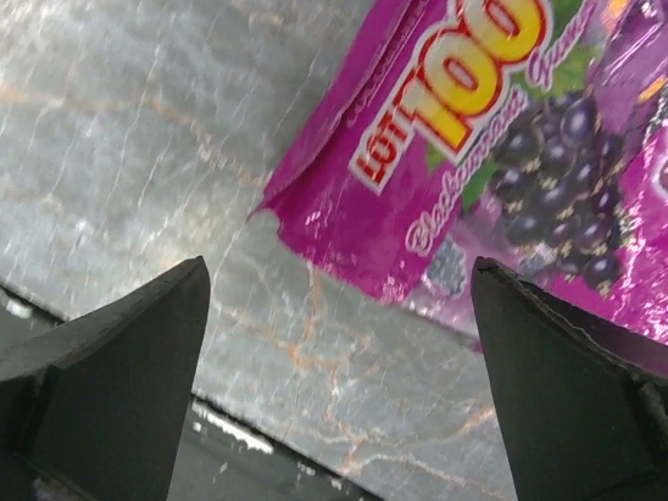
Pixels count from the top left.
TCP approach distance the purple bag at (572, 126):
3.7 centimeters.
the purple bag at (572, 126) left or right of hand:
Right.
